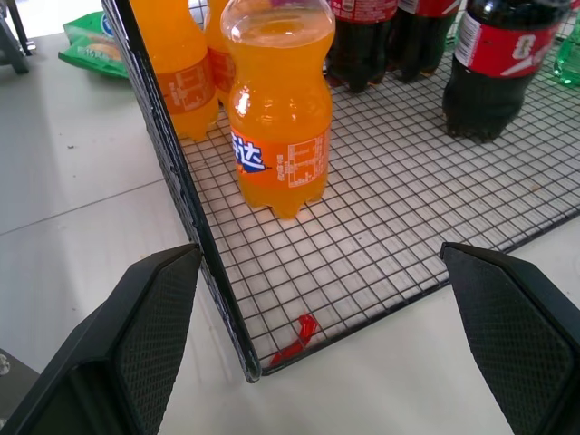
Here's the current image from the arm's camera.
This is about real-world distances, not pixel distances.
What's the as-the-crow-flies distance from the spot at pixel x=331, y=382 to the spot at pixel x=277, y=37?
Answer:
16.9 cm
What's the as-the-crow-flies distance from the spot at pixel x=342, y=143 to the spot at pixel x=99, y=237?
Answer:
20.2 cm
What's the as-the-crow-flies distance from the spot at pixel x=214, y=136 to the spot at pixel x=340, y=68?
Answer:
13.5 cm
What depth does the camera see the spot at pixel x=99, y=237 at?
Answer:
24.0 cm
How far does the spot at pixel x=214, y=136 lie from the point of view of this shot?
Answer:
31.4 cm
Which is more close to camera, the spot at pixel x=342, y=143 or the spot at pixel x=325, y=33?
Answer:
The spot at pixel x=325, y=33
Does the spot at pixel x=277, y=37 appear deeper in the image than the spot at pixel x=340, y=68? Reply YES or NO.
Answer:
NO
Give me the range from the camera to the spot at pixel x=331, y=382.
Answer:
17.7 cm
